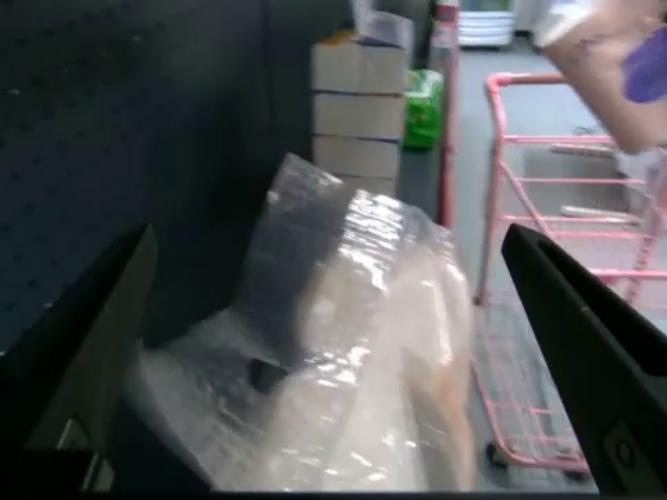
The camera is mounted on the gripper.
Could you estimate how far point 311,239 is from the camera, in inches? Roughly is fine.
7 in
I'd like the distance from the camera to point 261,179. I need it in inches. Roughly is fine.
26 in
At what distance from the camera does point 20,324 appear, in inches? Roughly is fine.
12 in
